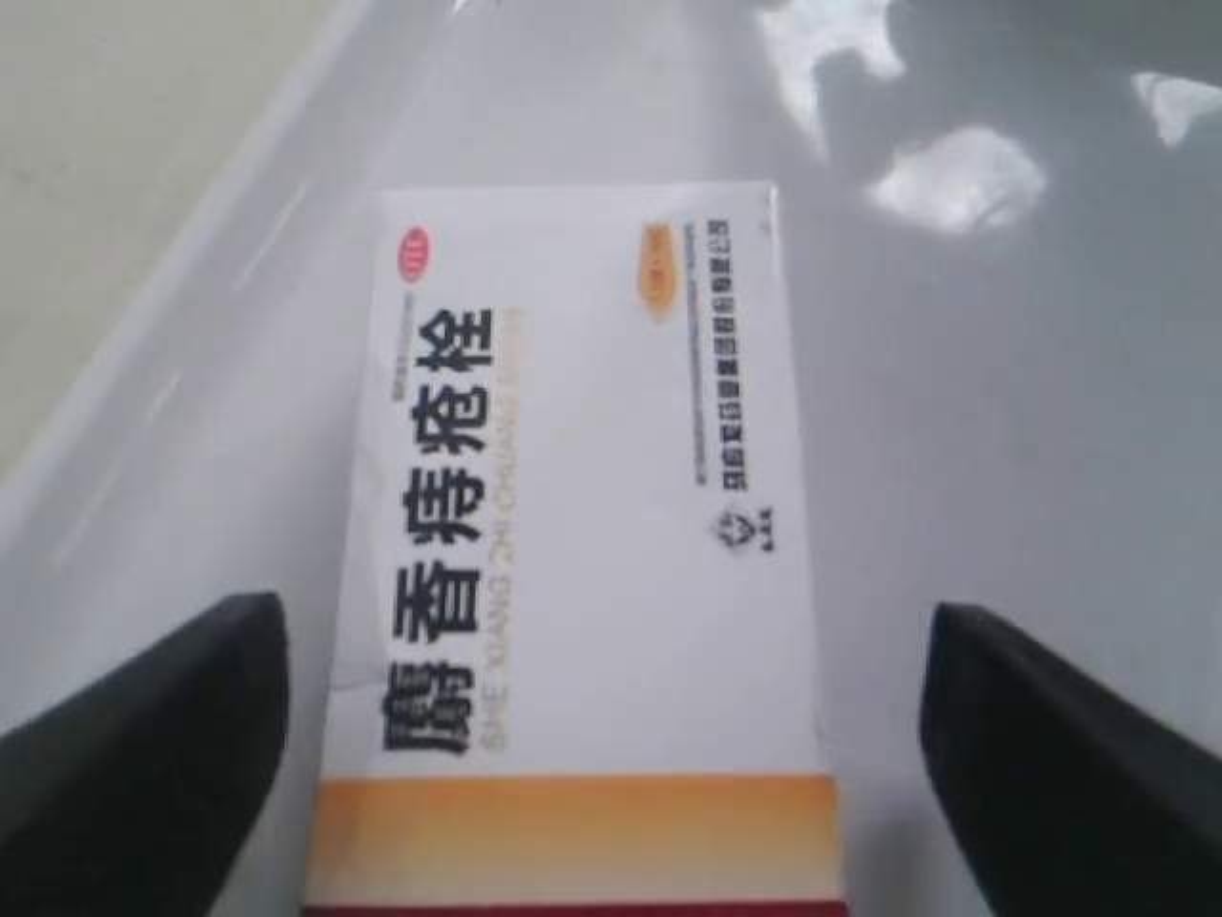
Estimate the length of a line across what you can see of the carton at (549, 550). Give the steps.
Real span ~ 5.7 cm
Edge pixels: (348, 550), (808, 550)
Span in pixels = 808 - 348 = 460 px
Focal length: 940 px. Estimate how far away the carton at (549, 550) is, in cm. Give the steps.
Distance = focal length * real span / span in pixels = 940 * 5.7 / 460 = 11.6 cm
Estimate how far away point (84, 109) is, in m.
0.194
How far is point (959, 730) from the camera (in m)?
0.099
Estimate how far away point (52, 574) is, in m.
0.150
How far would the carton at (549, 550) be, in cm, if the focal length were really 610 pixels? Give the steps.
Distance = focal length * real span / span in pixels = 610 * 5.7 / 460 = 7.6 cm
